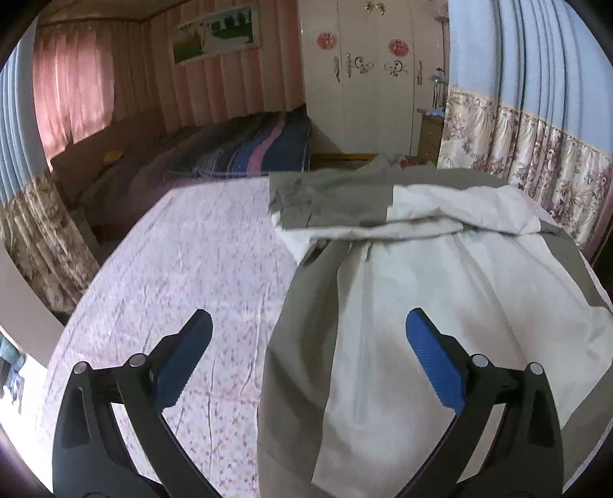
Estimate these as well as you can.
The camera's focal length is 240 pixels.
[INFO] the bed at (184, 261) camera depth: 32.6 cm
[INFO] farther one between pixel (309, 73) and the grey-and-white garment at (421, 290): pixel (309, 73)
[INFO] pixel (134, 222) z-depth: 148.5 cm
